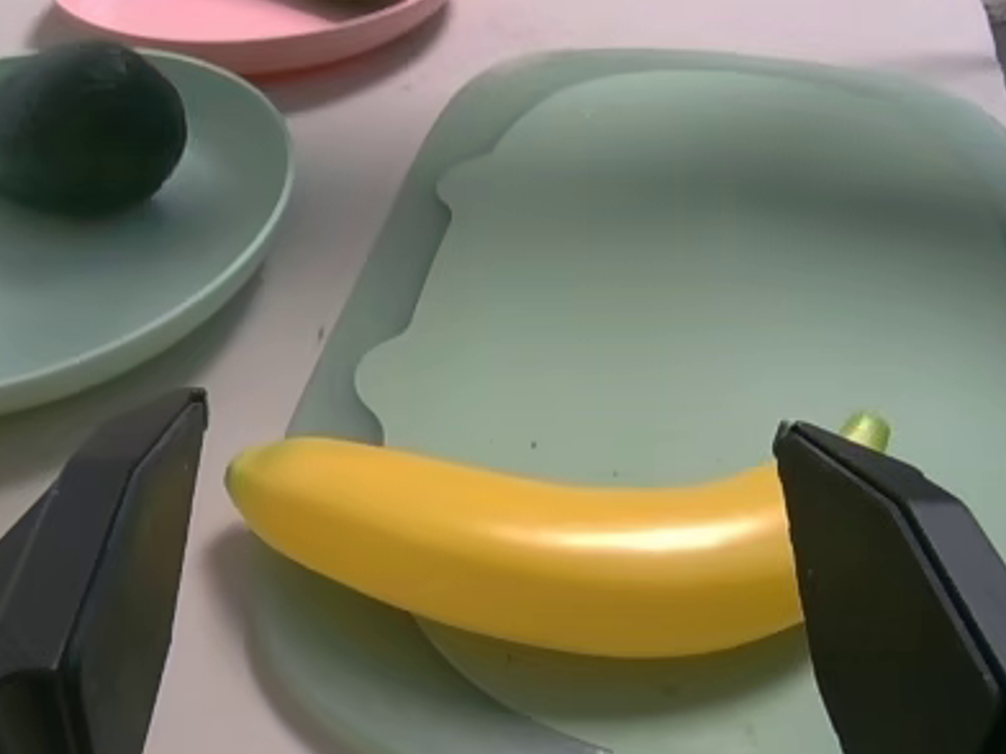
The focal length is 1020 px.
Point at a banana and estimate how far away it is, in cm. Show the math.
Location: (558, 565)
Edges: (508, 638), (517, 477)
Size in the image = sqrt((517 - 508)^2 + (638 - 477)^2) = 161 px
Actual size: about 3.3 cm
Depth = focal length * actual size / size in the image = 1020 * 3.3 / 161 = 20.9 cm
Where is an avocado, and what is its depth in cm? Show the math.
Location: (75, 134)
Edges: (65, 47), (65, 214)
Size in the image = 214 - 47 = 167 px
Actual size: about 5.3 cm
Depth = focal length * actual size / size in the image = 1020 * 5.3 / 167 = 32.4 cm
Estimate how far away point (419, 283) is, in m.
0.322
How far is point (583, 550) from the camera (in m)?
0.200
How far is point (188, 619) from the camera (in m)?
0.240
